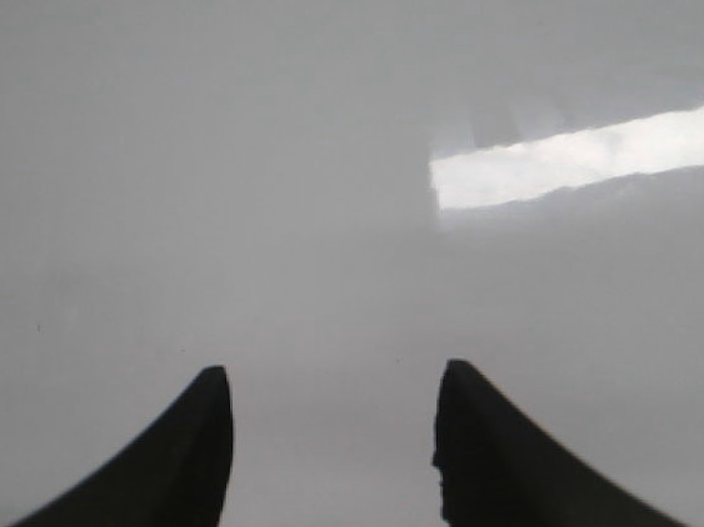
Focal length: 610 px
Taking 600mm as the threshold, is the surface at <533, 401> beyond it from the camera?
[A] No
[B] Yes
A

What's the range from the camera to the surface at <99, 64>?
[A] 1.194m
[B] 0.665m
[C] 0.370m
C

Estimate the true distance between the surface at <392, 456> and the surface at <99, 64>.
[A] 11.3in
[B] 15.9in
A

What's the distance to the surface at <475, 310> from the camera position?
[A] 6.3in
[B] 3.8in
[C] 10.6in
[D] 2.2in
C

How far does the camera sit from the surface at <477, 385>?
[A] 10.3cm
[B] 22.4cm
A

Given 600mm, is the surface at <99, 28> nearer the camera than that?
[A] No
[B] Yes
B

